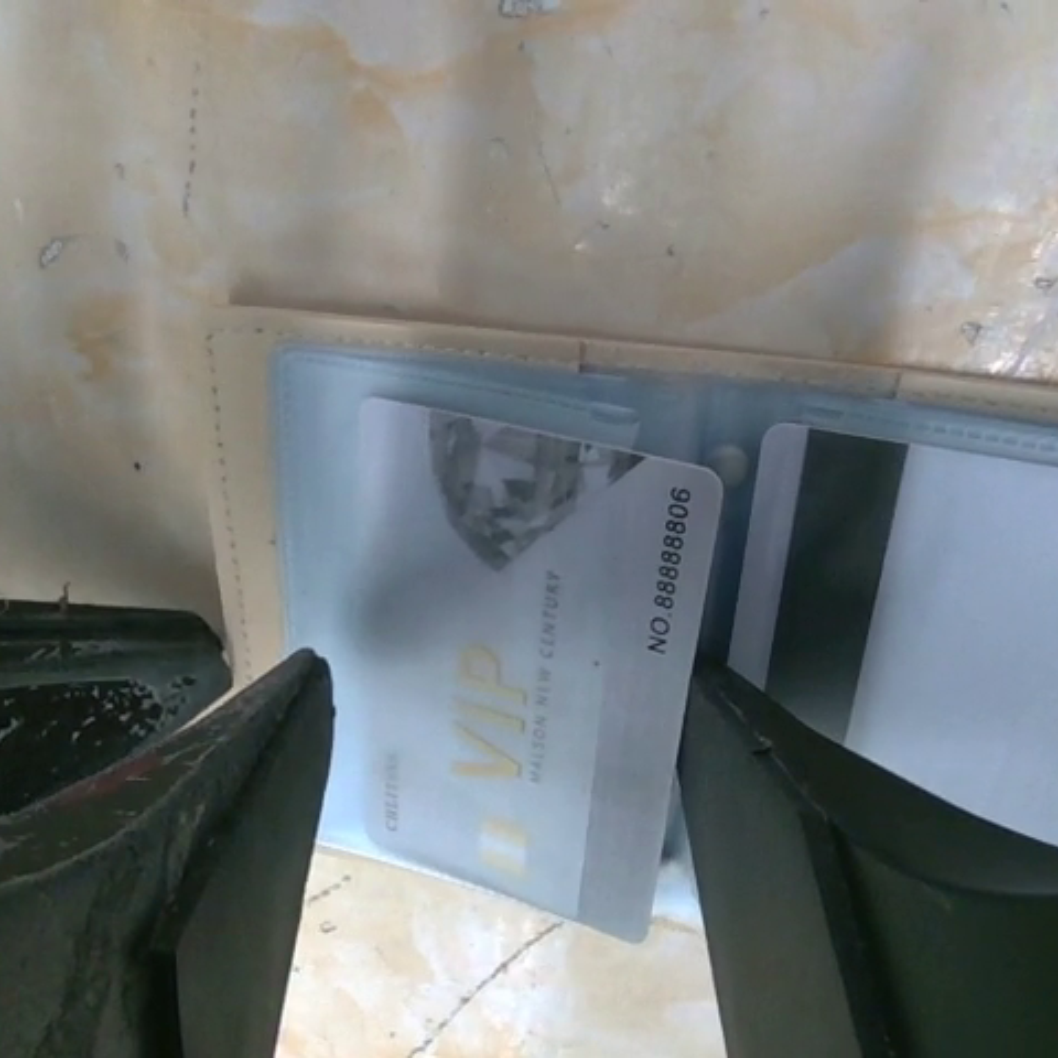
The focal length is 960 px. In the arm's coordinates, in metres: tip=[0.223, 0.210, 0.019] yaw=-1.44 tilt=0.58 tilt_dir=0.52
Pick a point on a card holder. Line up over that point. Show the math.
Card holder: at (671, 402)
Where the gripper would land: (506, 666)
Offset right in the image ≈ 0.023 m
Offset up in the image ≈ 0.041 m
Image right, in the arm's axes = (cos(yaw), sin(yaw)) = (cos(-1.44), sin(-1.44)) = (0.130, -0.991)
Image up, in the arm's axes = (-sin(yaw), cos(yaw)) = (0.991, 0.130)
Move = offset right * image right + offset up * image up = 0.023 * (0.130, -0.991) + 0.041 * (0.991, 0.130) = (0.044, -0.017) m
Target = tip + move = (0.223, 0.210) + (0.044, -0.017) = (0.267, 0.193) m
Distance to move = sqrt(0.044^2 + (-0.017)^2) = 0.047 m
Already lined up (within 0.02 m)? 0.047 >= 0.02, so no
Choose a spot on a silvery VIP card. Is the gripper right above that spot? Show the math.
Silvery VIP card: at (534, 541)
Where the gripper would land: (506, 666)
Offset right in the image ≈ 0.005 m
Offset up in the image ≈ 0.022 m
Image right, in the arm's axes = (cos(yaw), sin(yaw)) = (cos(-1.44), sin(-1.44)) = (0.130, -0.991)
Image up, in the arm's axes = (-sin(yaw), cos(yaw)) = (0.991, 0.130)
Move = offset right * image right + offset up * image up = 0.005 * (0.130, -0.991) + 0.022 * (0.991, 0.130) = (0.022, -0.002) m
Target = tip + move = (0.223, 0.210) + (0.022, -0.002) = (0.245, 0.208) m
Distance to move = sqrt(0.022^2 + (-0.002)^2) = 0.022 m
Lined up (within 0.02 m)? 0.022 >= 0.02, so no
